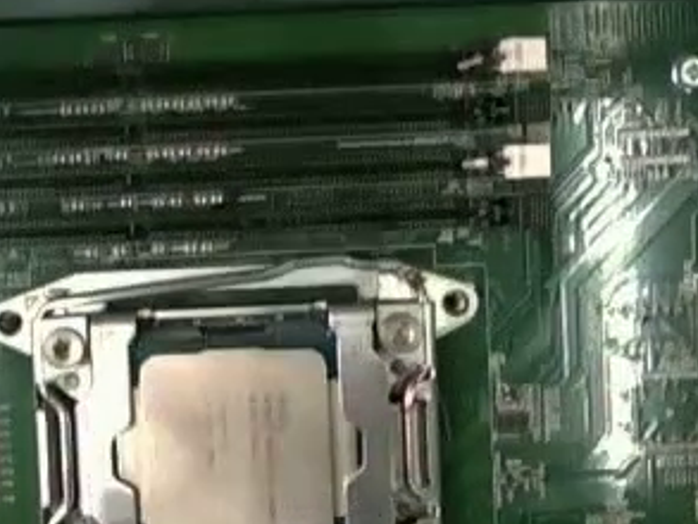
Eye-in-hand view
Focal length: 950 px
> Please report the distance between the lens and the cpu located at (237, 451). Roughly is fine. Spell it out.
nineteen centimetres
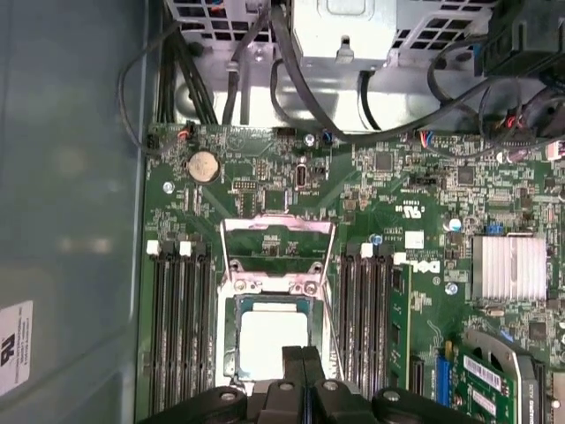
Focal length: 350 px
> Please report the distance between the lens and the single socket located at (231, 349). Roughly is fine. Spell it out.
twenty-three centimetres
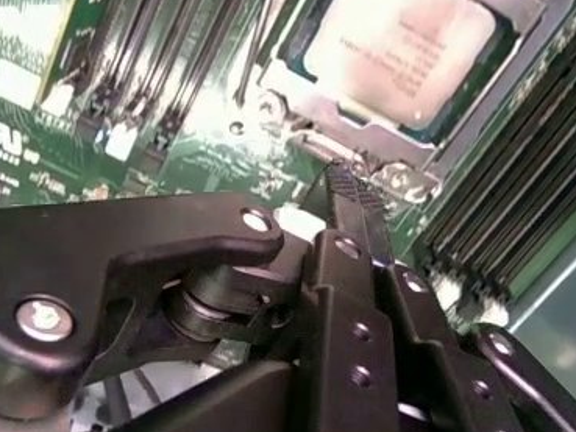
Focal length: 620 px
> Please report the distance between the lens and point (355, 24). Roughly is fine. Spell it out.
seventeen centimetres
